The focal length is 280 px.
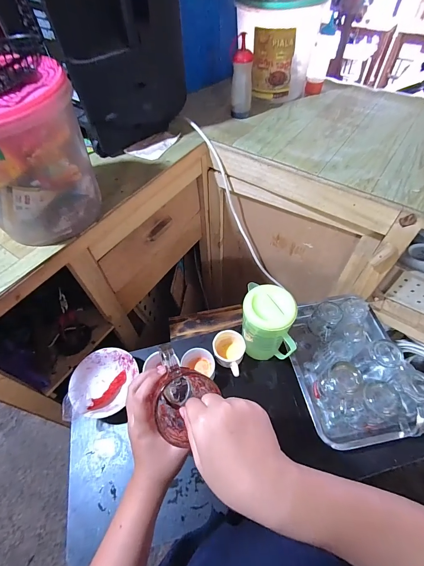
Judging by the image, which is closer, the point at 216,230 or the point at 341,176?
the point at 341,176

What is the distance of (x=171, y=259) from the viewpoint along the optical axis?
0.923 meters

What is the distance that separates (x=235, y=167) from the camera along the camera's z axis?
2.527ft

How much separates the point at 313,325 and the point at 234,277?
0.450 metres

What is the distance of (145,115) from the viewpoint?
762 millimetres

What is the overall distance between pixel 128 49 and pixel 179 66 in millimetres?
148

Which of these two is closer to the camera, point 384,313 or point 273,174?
point 273,174

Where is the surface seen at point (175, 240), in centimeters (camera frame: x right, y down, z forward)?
(-11.6, -13.7, 88.5)

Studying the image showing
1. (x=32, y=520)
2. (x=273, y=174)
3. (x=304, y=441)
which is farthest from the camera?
(x=32, y=520)

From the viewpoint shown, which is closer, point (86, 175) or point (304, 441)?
point (86, 175)

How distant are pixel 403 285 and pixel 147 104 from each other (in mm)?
854

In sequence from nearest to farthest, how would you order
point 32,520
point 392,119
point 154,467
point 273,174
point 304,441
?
point 154,467, point 304,441, point 273,174, point 392,119, point 32,520

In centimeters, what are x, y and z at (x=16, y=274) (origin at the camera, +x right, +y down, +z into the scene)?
(-36.9, -1.7, 52.6)

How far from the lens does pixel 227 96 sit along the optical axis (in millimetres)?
882

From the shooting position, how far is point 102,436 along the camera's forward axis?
0.634 meters

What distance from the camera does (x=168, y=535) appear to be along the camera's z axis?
1.699 feet

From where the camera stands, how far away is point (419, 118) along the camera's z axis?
2.557ft

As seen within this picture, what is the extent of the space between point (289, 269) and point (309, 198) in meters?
0.306

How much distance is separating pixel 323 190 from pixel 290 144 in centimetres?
16.9

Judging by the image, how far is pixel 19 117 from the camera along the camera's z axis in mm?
404

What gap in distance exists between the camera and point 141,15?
0.585 m

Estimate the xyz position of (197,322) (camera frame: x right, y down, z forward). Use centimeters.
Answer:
(-4.7, 12.8, 90.2)

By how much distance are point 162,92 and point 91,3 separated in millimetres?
232
